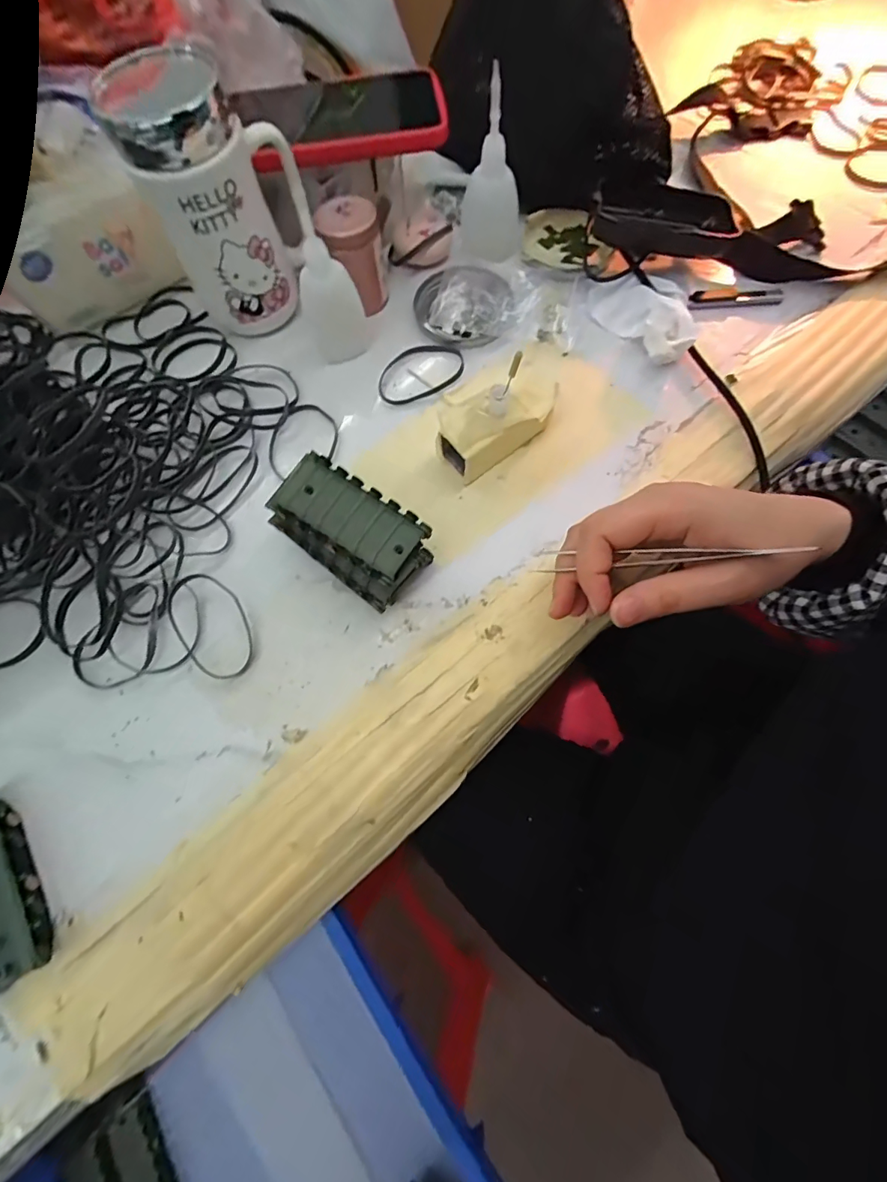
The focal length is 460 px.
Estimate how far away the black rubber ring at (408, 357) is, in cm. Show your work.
Opposite edges: (377, 388), (463, 356)
Real size ≈ 7.1 cm
Size in the image = √((463 - 377)² + (388 - 356)²) = 92 px
Depth = focal length × real size / size in the image = 460 × 7.1 / 92 = 35.5 cm
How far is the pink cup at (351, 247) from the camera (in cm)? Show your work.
Opposite edges: (323, 203), (385, 306)
Real size ≈ 9.3 cm
Size in the image = √((385 - 323)² + (306 - 203)²) = 120 px
Depth = focal length × real size / size in the image = 460 × 9.3 / 120 = 35.6 cm
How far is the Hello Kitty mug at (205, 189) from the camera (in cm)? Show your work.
Opposite edges: (132, 52), (288, 323)
Real size ≈ 21.8 cm
Size in the image = √((288 - 132)² + (323 - 52)²) = 313 px
Depth = focal length × real size / size in the image = 460 × 21.8 / 313 = 32.0 cm
